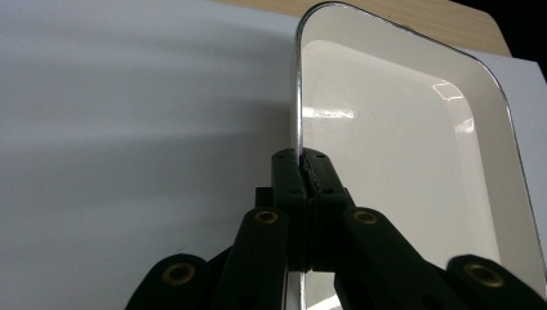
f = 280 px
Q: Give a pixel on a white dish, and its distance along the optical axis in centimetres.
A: (413, 160), 19.3 cm
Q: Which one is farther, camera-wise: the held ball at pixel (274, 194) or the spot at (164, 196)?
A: held ball not found
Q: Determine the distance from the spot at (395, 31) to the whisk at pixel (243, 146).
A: no whisk visible
